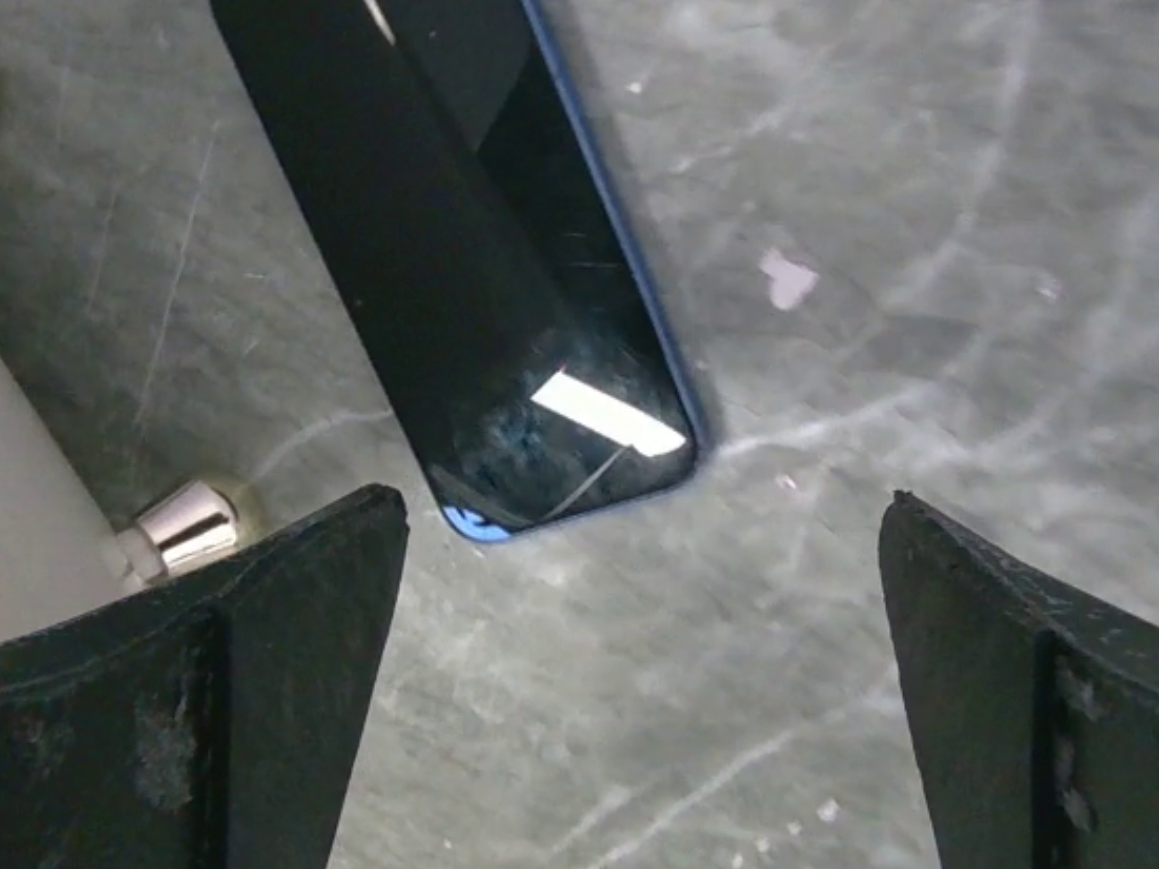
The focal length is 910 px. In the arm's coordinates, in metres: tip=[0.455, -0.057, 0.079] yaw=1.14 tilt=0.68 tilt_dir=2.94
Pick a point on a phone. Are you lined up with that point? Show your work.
Phone: at (383, 28)
Where the gripper would land if lowered straight down: (694, 419)
Error right in the picture ≈ -0.069 m
Error up in the picture ≈ 0.084 m
Picture right, in the arm's axes = (cos(yaw), sin(yaw)) = (cos(1.14), sin(1.14)) = (0.418, 0.909)
Picture up, in the arm's axes = (-sin(yaw), cos(yaw)) = (-0.909, 0.418)
Move = error right × picture right + error up × picture up = -0.069 × (0.418, 0.909) + 0.084 × (-0.909, 0.418) = (-0.105, -0.028) m
Target = tip + move = (0.455, -0.057) + (-0.105, -0.028) = (0.350, -0.085) m
Length of the move = √((-0.105)² + (-0.028)²) = 0.109 m
Lined up (within 0.02 m)? 0.109 ≥ 0.02, so no
